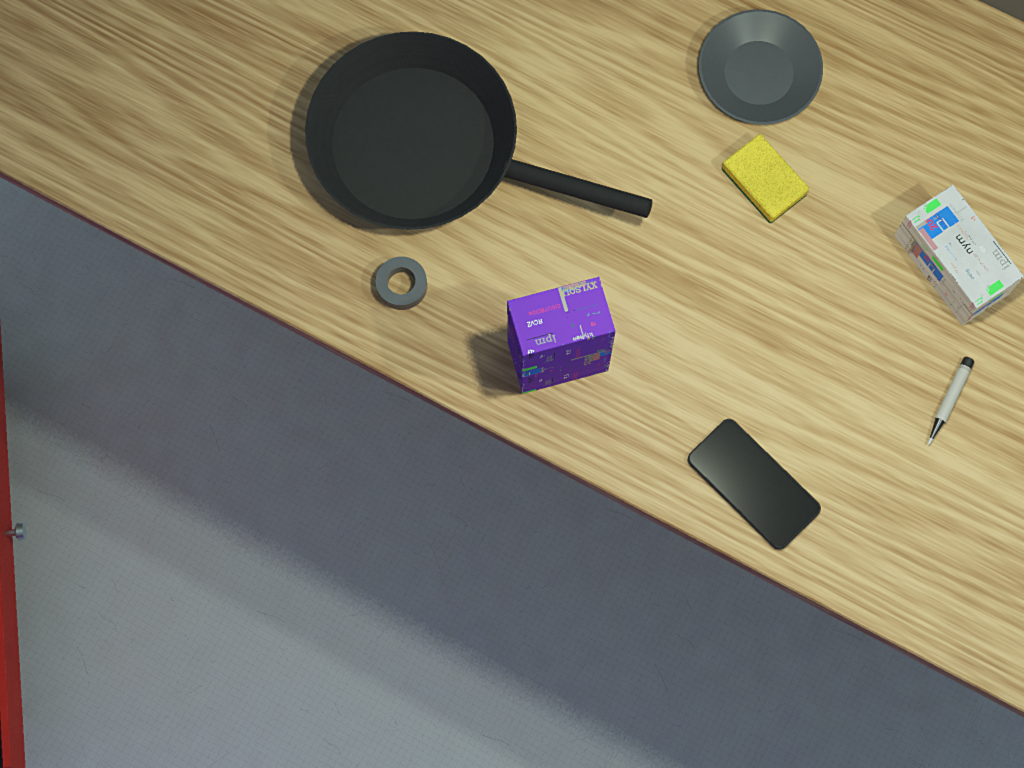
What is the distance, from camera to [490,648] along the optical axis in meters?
2.930

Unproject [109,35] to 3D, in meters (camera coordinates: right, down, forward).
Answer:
(-0.472, -0.408, 2.232)

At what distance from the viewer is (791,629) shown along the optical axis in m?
2.936

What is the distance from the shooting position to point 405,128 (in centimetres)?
219.8

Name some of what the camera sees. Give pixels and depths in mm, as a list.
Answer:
- plate (761, 66): 2216 mm
- sponge (765, 178): 2161 mm

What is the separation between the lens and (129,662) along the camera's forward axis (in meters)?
2.926

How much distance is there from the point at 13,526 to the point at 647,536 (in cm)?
99.1

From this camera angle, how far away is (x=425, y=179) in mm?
2183

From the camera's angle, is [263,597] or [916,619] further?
[263,597]

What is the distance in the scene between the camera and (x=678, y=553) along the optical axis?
116.76 inches

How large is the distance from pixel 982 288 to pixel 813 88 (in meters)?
0.310

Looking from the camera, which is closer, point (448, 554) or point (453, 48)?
point (453, 48)

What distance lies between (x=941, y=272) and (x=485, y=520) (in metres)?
1.069

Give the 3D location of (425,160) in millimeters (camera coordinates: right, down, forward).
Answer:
(-99, -257, 2188)

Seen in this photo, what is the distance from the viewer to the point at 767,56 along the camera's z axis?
221.9cm

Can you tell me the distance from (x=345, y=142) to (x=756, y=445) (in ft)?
1.916

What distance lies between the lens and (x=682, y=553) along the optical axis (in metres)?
2.966

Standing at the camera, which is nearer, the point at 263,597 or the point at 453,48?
the point at 453,48
